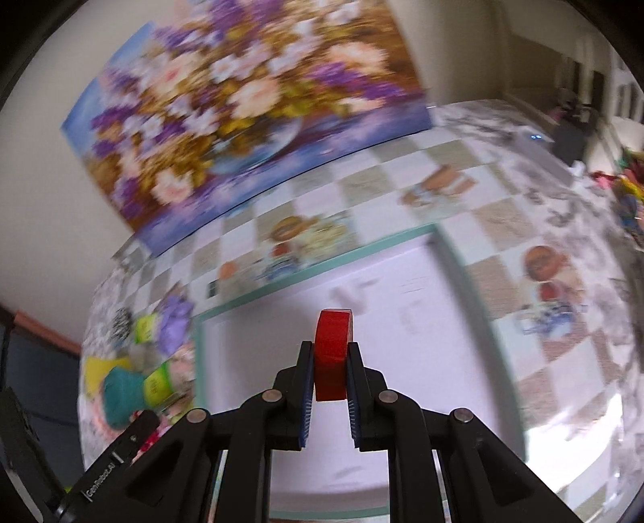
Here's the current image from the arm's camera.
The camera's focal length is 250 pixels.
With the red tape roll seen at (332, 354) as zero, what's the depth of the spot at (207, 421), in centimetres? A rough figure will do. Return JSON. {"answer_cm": -5}
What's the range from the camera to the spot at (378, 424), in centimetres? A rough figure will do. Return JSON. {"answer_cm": 7}
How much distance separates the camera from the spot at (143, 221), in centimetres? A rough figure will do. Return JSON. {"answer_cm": 38}
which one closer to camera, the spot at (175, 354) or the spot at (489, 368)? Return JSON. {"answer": "spot at (489, 368)"}
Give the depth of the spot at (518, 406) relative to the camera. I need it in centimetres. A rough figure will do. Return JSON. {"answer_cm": 13}
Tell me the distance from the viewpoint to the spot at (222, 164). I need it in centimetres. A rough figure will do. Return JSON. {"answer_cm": 34}
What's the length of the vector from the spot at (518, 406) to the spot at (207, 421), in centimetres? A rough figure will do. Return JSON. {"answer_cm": 20}
